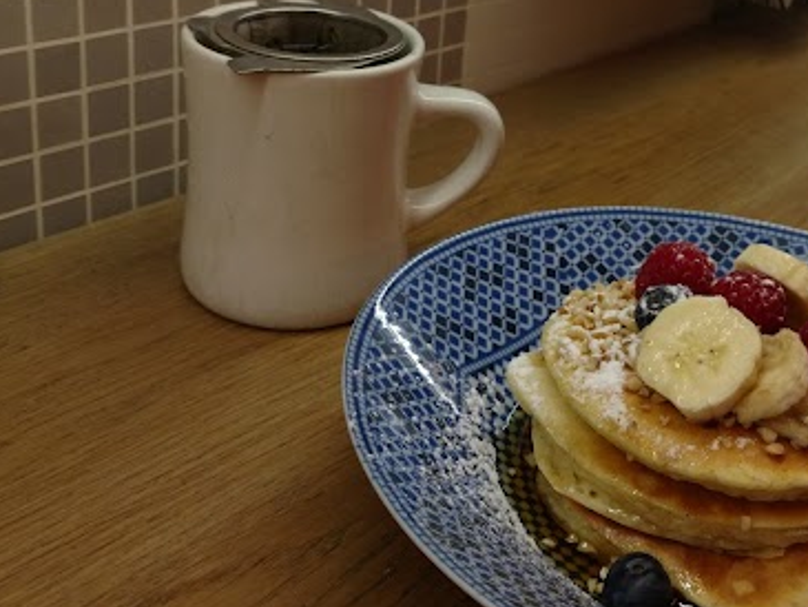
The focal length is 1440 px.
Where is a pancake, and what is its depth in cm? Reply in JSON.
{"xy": [658, 492], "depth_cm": 41.6}
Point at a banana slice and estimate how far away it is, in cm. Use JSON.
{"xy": [700, 355], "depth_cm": 42.8}
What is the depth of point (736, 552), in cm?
41.7
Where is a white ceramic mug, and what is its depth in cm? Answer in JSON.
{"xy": [311, 180], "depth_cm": 48.3}
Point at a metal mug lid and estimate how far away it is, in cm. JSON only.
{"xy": [299, 36], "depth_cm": 51.8}
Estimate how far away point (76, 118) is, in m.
0.555
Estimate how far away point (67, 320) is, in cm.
51.0
